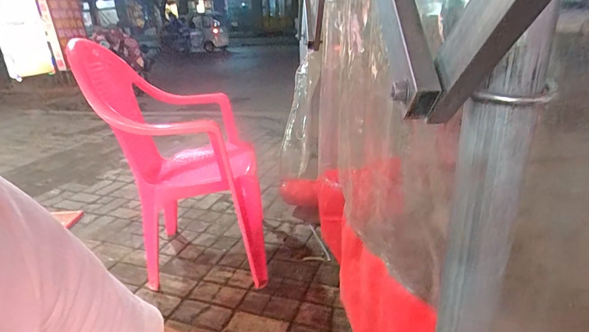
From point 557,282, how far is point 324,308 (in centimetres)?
95.0

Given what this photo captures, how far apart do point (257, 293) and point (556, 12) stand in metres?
1.200

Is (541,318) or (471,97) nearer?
(471,97)

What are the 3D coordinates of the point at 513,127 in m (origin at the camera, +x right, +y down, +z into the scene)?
(0.180, -0.031, 0.299)

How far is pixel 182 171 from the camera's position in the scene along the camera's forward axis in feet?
4.553

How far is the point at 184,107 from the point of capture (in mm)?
1526

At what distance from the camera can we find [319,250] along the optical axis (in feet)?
4.865

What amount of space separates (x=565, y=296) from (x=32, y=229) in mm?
460

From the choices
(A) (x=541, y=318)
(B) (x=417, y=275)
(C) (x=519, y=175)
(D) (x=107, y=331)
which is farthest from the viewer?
(B) (x=417, y=275)

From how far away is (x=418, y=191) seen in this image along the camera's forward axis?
63.1 centimetres

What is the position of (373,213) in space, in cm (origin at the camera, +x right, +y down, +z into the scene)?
(17.3, 10.4, 79.2)

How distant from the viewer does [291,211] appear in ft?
6.057

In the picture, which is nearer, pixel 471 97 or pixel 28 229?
pixel 28 229

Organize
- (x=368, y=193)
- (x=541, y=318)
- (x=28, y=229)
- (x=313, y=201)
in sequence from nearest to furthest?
(x=28, y=229) < (x=541, y=318) < (x=368, y=193) < (x=313, y=201)

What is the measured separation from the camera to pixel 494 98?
0.954 feet

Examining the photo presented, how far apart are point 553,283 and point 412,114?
229 millimetres

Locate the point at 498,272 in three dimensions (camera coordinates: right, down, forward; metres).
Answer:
(0.200, 0.104, 0.356)

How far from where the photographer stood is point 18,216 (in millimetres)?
225

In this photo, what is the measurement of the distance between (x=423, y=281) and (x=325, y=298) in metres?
0.662

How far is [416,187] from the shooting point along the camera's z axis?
631 millimetres

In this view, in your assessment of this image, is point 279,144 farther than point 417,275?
Yes

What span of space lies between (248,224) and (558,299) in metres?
1.005

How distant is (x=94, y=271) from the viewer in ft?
0.931
